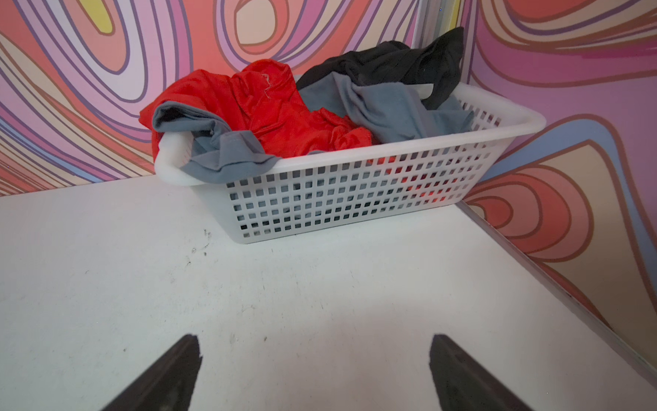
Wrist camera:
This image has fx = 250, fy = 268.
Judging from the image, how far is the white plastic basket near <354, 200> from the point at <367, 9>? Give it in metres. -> 0.30
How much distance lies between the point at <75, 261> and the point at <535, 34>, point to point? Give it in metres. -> 0.53
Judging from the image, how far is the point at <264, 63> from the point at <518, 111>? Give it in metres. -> 0.32
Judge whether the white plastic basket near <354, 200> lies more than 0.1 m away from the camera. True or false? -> True
